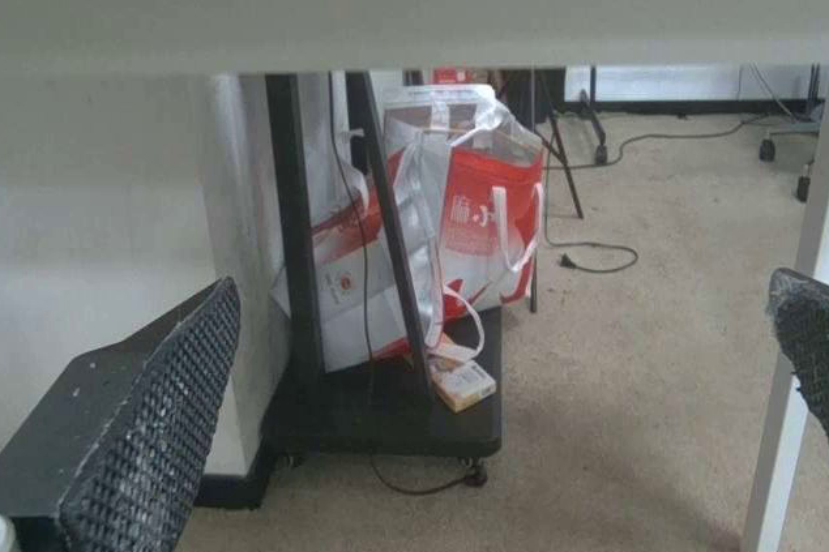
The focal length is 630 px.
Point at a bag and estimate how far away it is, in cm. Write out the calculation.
Position in the image: (482, 163)
Opposite edges: (428, 206), (543, 160)
Span in pixels = √((543 - 428)² + (206 - 160)²) = 124 px
True span ≈ 23.0 cm
Depth = focal length × true span / span in pixels = 630 × 23.0 / 124 = 116.9 cm
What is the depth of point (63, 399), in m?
0.084
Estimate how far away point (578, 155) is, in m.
2.292
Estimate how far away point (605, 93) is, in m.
2.693
